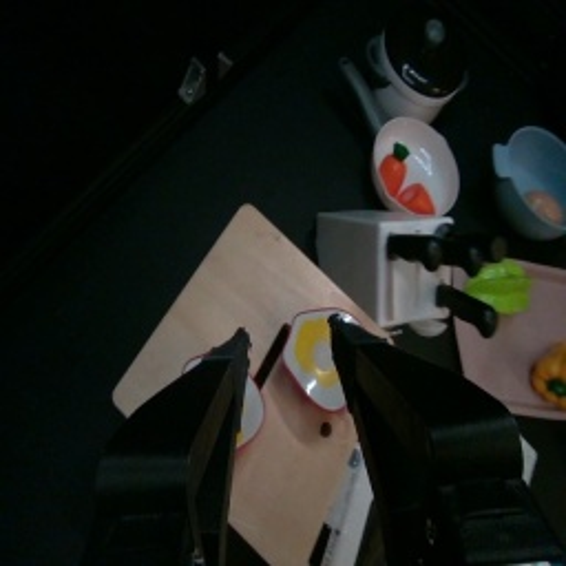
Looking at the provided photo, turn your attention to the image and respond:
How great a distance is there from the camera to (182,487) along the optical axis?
69 millimetres

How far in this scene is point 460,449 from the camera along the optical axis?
0.233ft

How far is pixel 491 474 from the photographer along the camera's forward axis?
0.071 m

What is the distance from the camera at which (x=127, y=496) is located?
0.226ft

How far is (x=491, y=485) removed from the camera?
0.071m

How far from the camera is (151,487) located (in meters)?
0.069

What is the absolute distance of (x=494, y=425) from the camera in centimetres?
7.3

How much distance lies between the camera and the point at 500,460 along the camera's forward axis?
0.071m
